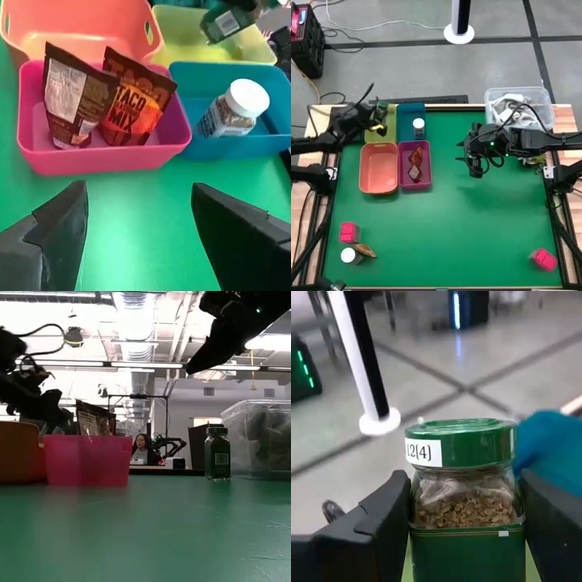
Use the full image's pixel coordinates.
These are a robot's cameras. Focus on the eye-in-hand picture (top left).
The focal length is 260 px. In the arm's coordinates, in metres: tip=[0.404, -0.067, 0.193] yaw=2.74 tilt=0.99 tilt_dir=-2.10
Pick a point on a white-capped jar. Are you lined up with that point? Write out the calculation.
White-capped jar: at (231, 109)
Spot straight below the gripper: (93, 273)
Error right in the picture ≈ 0.131 m
Error up in the picture ≈ 0.150 m
Picture right, in the arm's axes = (cos(yaw), sin(yaw)) = (cos(2.74), sin(2.74)) = (-0.920, 0.391)
Picture up, in the arm's axes = (-sin(yaw), cos(yaw)) = (-0.391, -0.920)
Move = error right × picture right + error up × picture up = 0.131 × (-0.920, 0.391) + 0.150 × (-0.391, -0.920) = (-0.179, -0.087) m
New position = tip + move = (0.404, -0.067) + (-0.179, -0.087) = (0.225, -0.154) m
Distance to move = √((-0.179)² + (-0.087)²) = 0.199 m
Lined up (within 0.02 m)? 0.199 ≥ 0.02, so no
